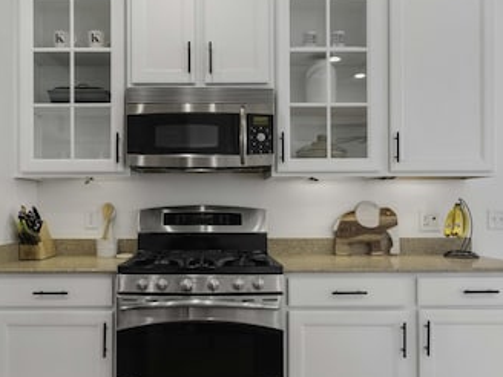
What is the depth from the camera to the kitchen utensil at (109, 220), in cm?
309.8
